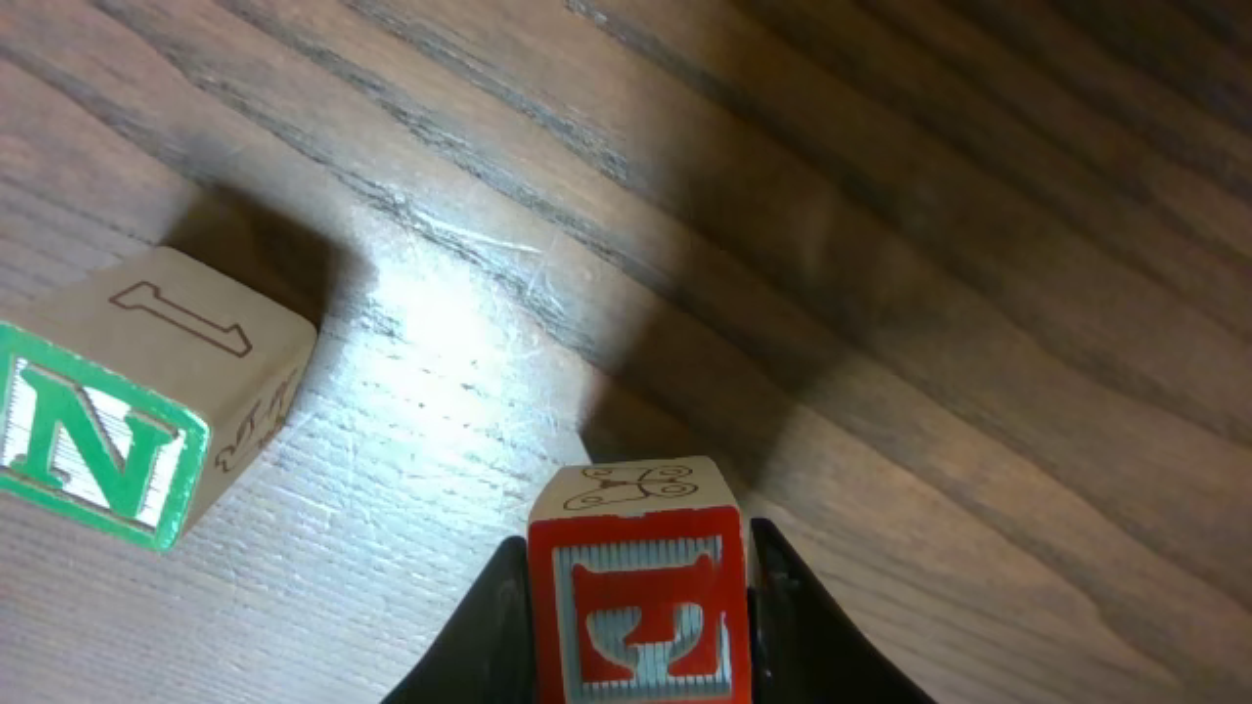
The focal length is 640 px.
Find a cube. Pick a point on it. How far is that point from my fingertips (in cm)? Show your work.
Where the fingertips would meet: at (618, 581), depth ≈ 9.5 cm
Cube: at (153, 360), depth ≈ 8.6 cm
Ahead = object depth - fingertip depth = 8.6 - 9.5 = -0.9 cm
Right of the fingertips ≈ -6.4 cm
Down from the fingertips ≈ -3.3 cm
Total distance = √(ahead² + right² + down²) = √((-0.9)² + (-6.4)² + (-3.3)²) = 7.3 cm
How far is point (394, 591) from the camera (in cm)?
14.0
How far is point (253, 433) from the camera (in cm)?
10.3
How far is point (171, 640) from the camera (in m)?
0.152
